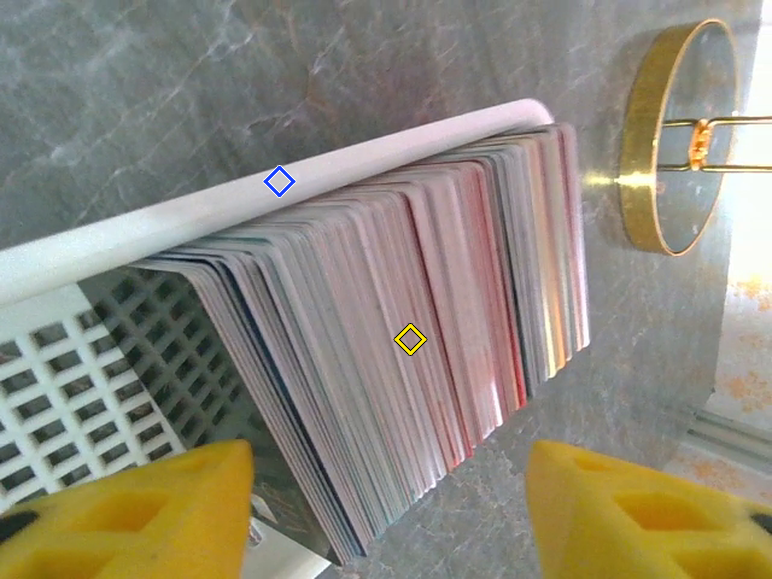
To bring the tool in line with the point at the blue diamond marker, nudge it left.
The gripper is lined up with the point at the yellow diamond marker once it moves 0.4cm right and 1.1cm up.
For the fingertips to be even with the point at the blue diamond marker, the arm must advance 3.1cm.
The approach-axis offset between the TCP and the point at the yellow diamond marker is 2.9cm.
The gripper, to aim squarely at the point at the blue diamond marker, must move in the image up.
